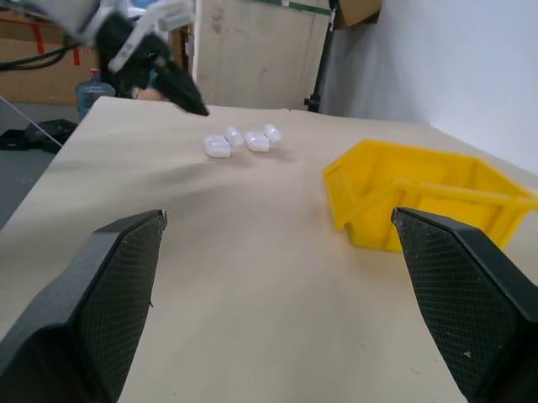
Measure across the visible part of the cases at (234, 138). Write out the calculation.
Actual size: about 3.7 cm
Endpoints: (228, 128), (240, 146)
Size in the image = sqrt((240 - 228)^2 + (146 - 128)^2) = 22 px
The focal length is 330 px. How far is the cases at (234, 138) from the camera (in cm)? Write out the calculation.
Distance from the camera = focal length * actual size / size in the image = 330 * 3.7 / 22 = 55.5 cm
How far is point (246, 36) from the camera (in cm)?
100.9
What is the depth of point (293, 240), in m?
0.329
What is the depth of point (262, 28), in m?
1.004
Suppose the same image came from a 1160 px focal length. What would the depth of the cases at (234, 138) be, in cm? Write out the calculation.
Distance from the camera = focal length * actual size / size in the image = 1160 * 3.7 / 22 = 195.1 cm
